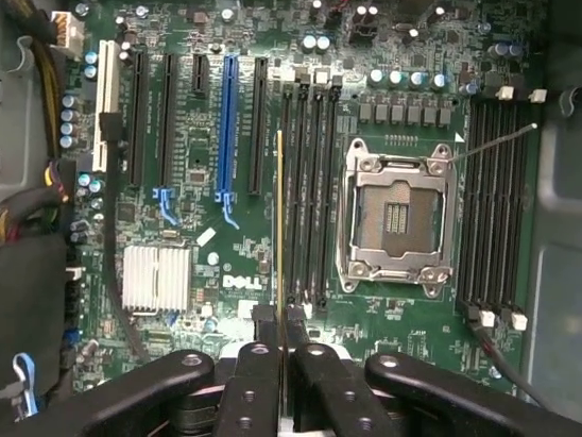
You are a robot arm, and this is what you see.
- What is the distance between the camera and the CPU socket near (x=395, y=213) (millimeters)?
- 276 millimeters
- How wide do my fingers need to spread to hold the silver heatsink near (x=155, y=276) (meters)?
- 0.045 meters
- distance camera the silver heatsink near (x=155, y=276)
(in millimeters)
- 277 millimeters
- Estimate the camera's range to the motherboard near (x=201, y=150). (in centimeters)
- 28.2 centimeters
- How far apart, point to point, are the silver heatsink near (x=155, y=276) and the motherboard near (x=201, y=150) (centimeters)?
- 8.9 centimeters
